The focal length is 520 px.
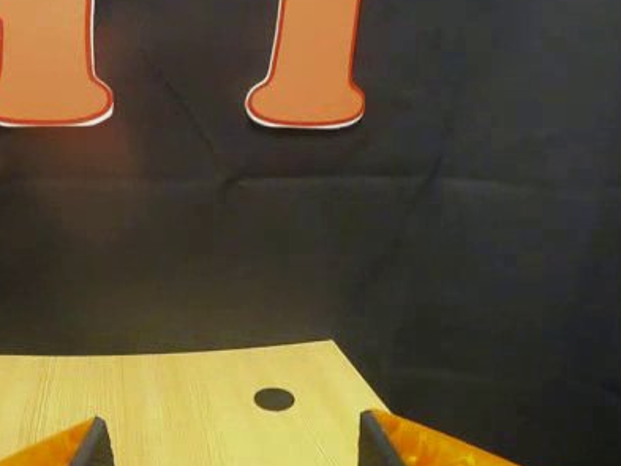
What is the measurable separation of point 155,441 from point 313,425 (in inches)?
7.27

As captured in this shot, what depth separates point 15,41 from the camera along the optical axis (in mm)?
414

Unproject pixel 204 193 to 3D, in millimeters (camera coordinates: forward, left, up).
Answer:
(574, 122, 52)

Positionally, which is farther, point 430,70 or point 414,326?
point 414,326

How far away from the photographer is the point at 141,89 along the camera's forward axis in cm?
49.3

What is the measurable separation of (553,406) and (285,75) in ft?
2.417

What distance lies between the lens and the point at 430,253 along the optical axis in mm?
730

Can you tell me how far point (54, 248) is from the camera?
1.758ft

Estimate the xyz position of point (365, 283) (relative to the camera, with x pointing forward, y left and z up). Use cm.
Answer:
(72.3, -8.1, -8.3)

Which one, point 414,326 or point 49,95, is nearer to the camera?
point 49,95

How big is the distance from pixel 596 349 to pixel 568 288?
125mm

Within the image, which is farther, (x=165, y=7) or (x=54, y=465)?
(x=165, y=7)

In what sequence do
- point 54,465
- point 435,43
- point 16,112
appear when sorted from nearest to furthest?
point 54,465 → point 16,112 → point 435,43

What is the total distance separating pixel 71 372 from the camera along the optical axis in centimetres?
58.9

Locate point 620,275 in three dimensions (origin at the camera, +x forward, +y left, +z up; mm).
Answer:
(658, -473, -78)

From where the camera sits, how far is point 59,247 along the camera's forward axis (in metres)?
0.537

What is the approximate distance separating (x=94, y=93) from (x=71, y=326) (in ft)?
1.111

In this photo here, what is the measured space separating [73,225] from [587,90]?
2.408 ft

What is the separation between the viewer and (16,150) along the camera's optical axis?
46.8 centimetres

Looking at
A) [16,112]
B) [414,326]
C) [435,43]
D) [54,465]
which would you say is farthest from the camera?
[414,326]

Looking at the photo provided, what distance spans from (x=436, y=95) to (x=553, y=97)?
21.3 cm

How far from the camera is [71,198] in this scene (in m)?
0.517

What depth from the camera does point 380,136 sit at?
0.627 metres
